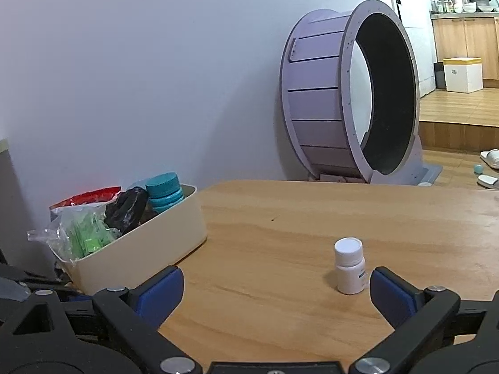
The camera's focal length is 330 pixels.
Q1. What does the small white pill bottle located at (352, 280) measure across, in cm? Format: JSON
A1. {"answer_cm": 2.7}

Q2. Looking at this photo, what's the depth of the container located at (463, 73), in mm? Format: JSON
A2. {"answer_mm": 2603}

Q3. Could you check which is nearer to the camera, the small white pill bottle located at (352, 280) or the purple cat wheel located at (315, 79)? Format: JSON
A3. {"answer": "small white pill bottle"}

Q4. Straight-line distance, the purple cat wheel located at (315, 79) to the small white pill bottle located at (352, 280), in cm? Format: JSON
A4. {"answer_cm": 99.2}

